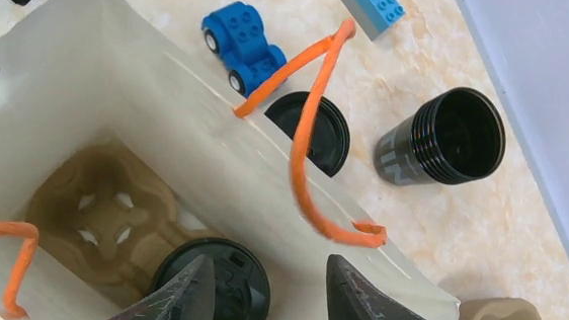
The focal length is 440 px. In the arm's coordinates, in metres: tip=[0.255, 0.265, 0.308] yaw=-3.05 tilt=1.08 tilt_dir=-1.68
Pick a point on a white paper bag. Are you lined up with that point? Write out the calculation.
White paper bag: pixel (98, 80)
Where the gripper would land if lowered straight down: (163, 273)
Error right in the image ≈ -0.063 m
Error up in the image ≈ 0.095 m
Image right, in the arm's axes = (cos(yaw), sin(yaw)) = (cos(-3.05), sin(-3.05)) = (-0.996, -0.091)
Image up, in the arm's axes = (-sin(yaw), cos(yaw)) = (0.091, -0.996)
Move = error right × image right + error up × image up = -0.063 × (-0.996, -0.091) + 0.095 × (0.091, -0.996) = (0.071, -0.089) m
New position = tip + move = (0.255, 0.265) + (0.071, -0.089) = (0.326, 0.176) m
Length of the move = √(0.071² + (-0.089)²) = 0.114 m
Lined up (within 0.02 m)? 0.114 ≥ 0.02, so no
